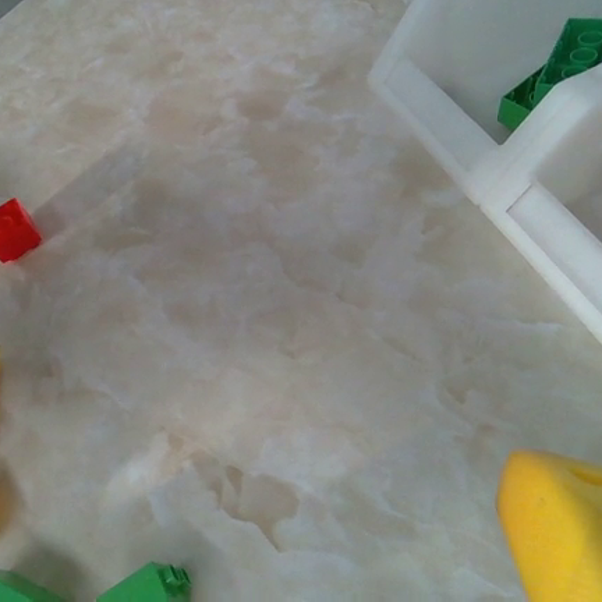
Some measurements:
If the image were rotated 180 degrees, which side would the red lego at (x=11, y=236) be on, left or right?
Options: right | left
right
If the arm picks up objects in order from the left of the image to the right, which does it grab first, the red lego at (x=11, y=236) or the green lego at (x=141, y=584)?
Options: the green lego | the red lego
the red lego
